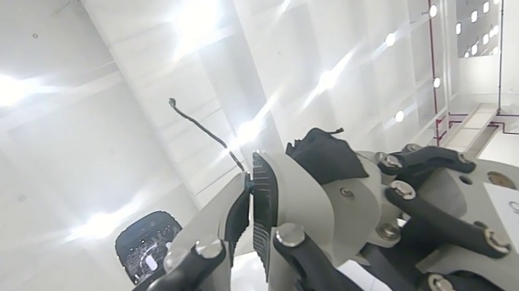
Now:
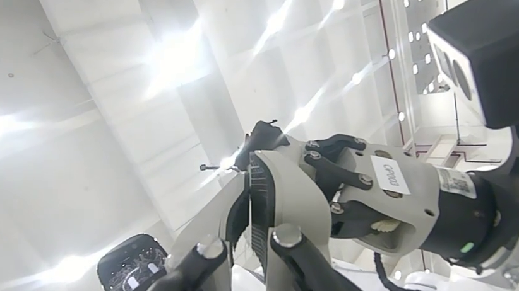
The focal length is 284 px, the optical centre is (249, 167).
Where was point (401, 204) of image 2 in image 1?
moved
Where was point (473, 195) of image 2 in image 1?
moved
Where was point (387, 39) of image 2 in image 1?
out of view
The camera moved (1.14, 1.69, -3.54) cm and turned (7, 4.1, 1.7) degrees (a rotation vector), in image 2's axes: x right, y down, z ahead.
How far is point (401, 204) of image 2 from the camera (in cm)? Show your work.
Same point in image 1: it moved, so can't triangulate
Estimated depth ≈ 16.7 cm
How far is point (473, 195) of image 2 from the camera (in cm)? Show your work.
Same point in image 1: it moved, so can't triangulate
Estimated depth ≈ 18.5 cm
